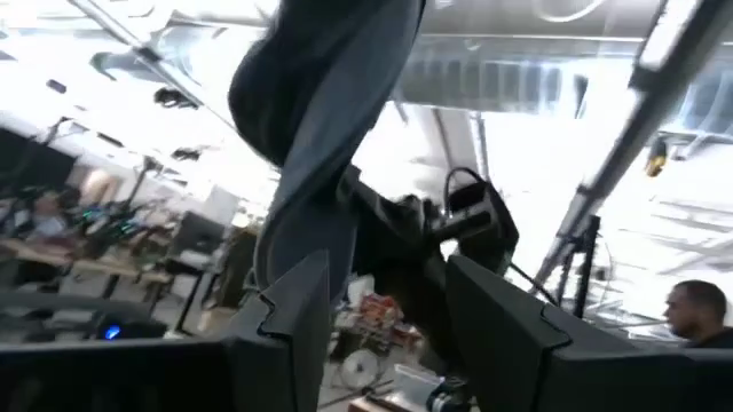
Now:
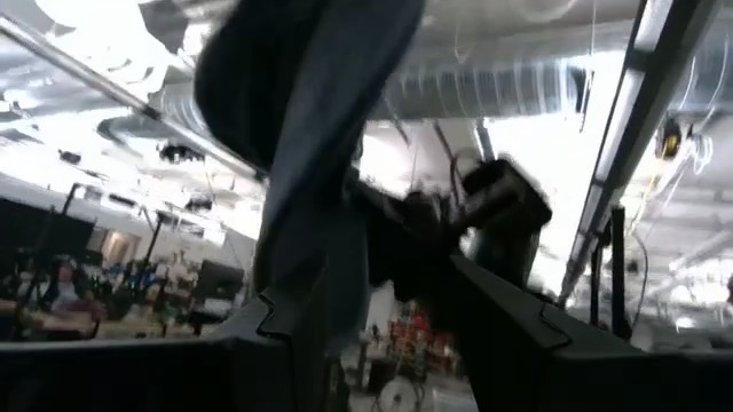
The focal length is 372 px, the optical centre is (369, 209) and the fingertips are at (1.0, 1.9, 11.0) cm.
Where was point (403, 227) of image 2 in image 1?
[390, 227]
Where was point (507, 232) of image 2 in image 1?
[479, 249]
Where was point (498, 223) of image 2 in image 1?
[471, 239]
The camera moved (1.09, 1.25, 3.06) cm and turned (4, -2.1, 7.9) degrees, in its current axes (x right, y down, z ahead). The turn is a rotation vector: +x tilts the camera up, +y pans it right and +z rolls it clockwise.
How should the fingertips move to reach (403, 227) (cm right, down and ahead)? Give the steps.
Same point in image 1: (390, 227)
Lens distortion: small, but the shift is too small to rely on once the turn is undone
Depth ≈ 25.9 cm
Right of the camera = (x − centre x) × depth / focal length = (403 − 369) × 25.9 / 372 = 2.4 cm
Down from the camera = (y − centre y) × depth / focal length = (227 − 209) × 25.9 / 372 = 1.3 cm
Offset = (right, down, depth) − fingertips = (2.4, 1.3, 25.9) − (1.0, 1.9, 11.0) = (1.4, -0.6, 14.9) cm
Between the fingers? no
